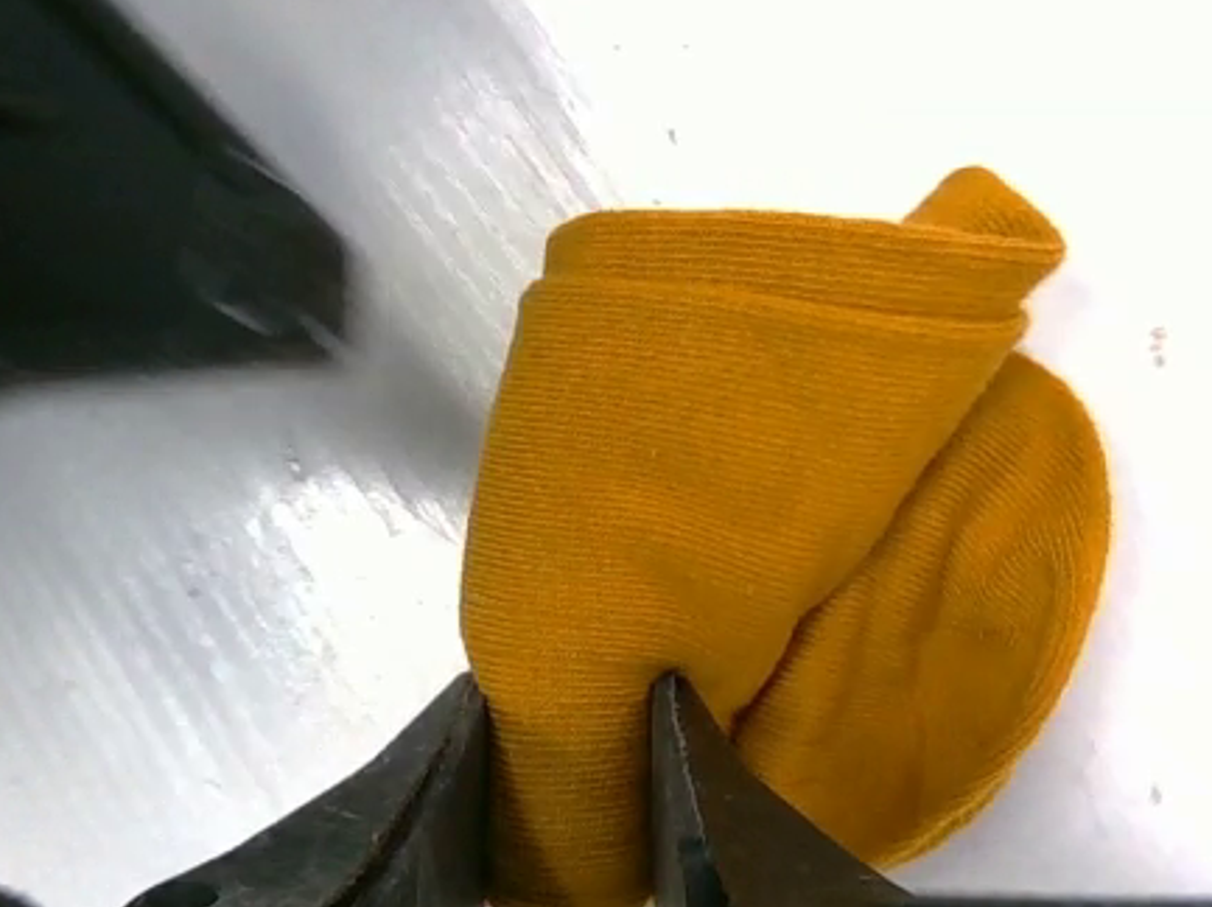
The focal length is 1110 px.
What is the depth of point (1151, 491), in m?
0.15
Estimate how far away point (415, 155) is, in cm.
17.2
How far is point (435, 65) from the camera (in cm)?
17.0
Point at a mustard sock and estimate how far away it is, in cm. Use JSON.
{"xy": [779, 474], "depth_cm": 13.1}
